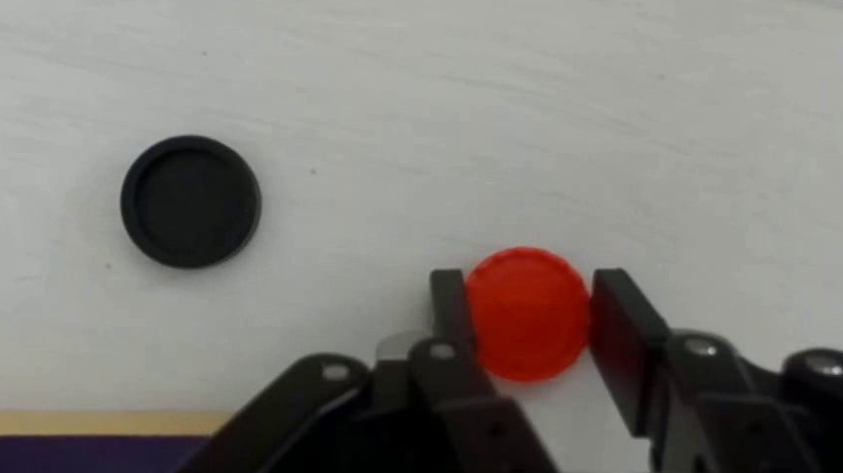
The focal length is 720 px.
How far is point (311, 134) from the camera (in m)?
0.178
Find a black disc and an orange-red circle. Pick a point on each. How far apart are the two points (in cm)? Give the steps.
Black disc: pixel (190, 202), depth ≈ 17.1 cm
Orange-red circle: pixel (528, 320), depth ≈ 16.7 cm
Gap across the image ≈ 8.3 cm
Depth gap = 17.1 - 16.7 = 0.4 cm
Straight-line distance = √(gap across the image² + depth gap²) = √(8.3² + 0.4²) = 8.3 cm
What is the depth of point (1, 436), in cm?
14.2
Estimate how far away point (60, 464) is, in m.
0.142
